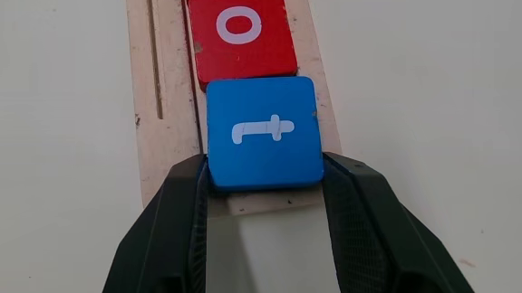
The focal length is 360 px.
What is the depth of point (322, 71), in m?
0.12
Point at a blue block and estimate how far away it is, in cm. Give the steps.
Position in the image: (263, 123)
Edges: (261, 79), (267, 188)
Apparent size = sqrt((267 - 261)^2 + (188 - 79)^2) = 109 px
True size ≈ 3.0 cm
Depth = focal length * true size / apparent size = 360 * 3.0 / 109 = 9.9 cm
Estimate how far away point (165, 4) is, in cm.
12.3
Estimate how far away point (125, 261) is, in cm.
6.3
